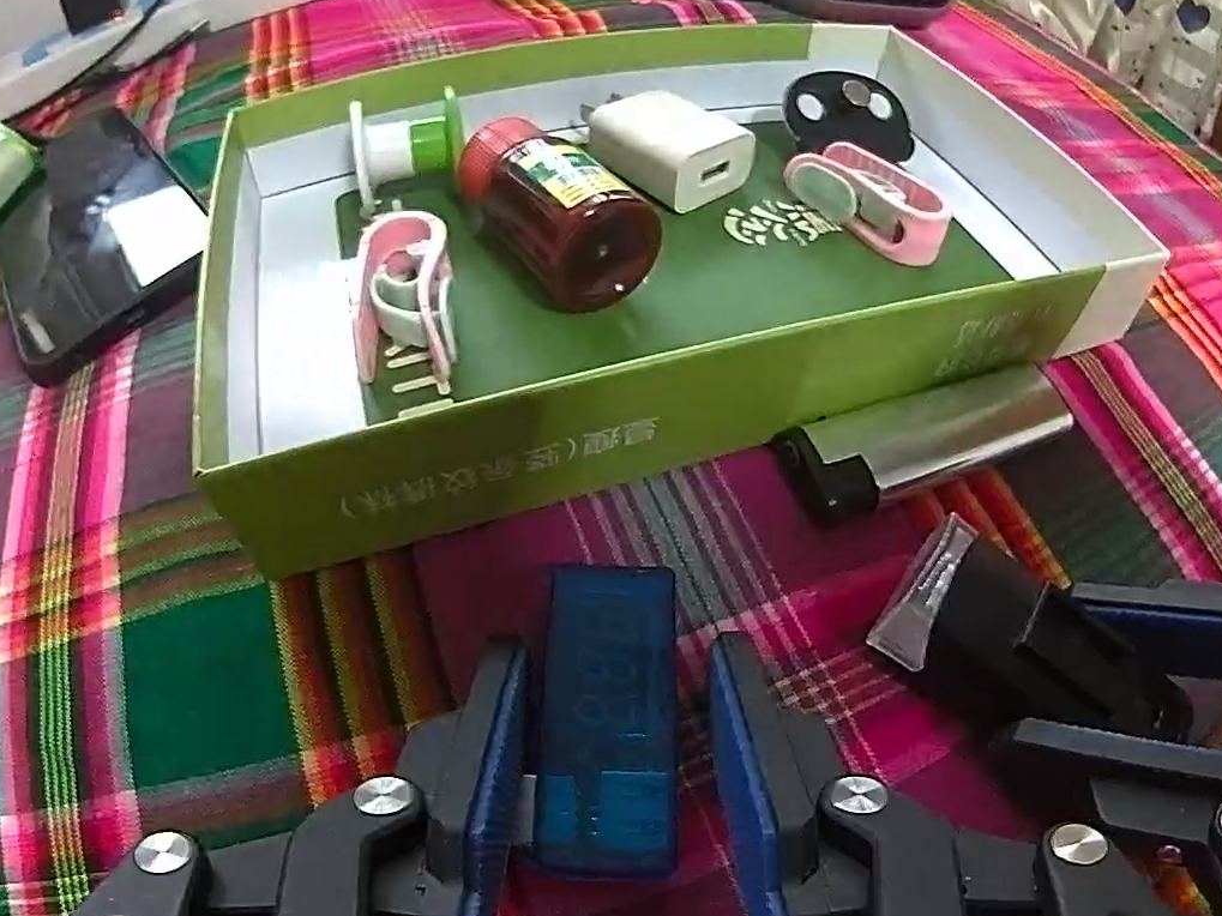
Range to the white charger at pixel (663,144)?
Maybe 0.193m.
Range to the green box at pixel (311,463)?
Maybe 0.112m.
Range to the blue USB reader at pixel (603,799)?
Maybe 0.102m.
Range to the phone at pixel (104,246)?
Maybe 0.188m.
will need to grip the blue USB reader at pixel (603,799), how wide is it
0.021m wide.
